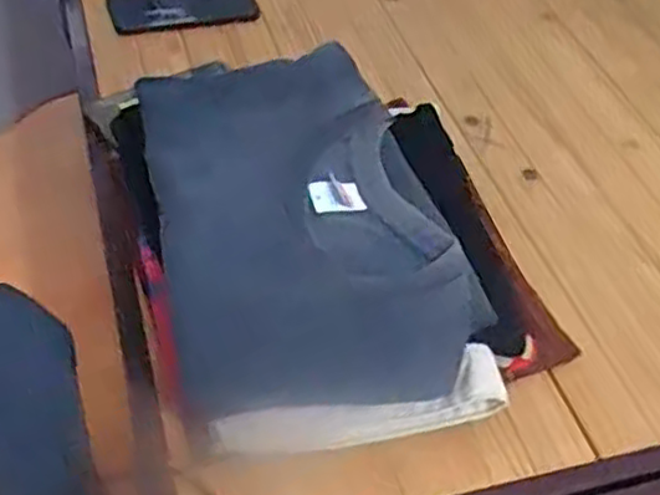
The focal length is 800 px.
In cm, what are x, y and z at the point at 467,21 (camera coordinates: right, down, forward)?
(16.5, -27.1, 97.0)

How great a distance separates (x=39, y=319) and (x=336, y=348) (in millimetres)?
197

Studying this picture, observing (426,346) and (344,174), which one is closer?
(426,346)

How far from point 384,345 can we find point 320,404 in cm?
6.1

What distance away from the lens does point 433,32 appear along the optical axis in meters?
0.942

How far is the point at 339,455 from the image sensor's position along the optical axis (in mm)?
544

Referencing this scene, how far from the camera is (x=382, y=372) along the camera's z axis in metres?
0.545

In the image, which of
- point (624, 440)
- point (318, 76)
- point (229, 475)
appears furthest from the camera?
point (318, 76)

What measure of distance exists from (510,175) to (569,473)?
31.8 centimetres

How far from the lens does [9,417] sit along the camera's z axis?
21.06 inches

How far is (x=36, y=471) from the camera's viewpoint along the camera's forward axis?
1.804ft

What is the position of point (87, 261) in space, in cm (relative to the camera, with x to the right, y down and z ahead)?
(-33.1, 2.0, 108.7)

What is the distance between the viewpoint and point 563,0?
1.023 m

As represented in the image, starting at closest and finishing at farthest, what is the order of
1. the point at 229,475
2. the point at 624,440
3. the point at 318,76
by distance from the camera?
the point at 229,475 → the point at 624,440 → the point at 318,76

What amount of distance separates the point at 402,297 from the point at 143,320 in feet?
0.611

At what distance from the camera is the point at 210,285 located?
0.571 metres

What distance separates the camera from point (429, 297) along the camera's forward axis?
1.783 ft

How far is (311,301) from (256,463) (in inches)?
4.54

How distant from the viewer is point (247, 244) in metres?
0.582

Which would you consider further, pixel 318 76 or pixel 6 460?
pixel 318 76

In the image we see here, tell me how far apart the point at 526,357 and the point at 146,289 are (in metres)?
0.292

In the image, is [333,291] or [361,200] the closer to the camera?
[333,291]

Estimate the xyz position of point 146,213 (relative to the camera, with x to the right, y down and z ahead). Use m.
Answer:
(-0.141, -0.026, 0.613)
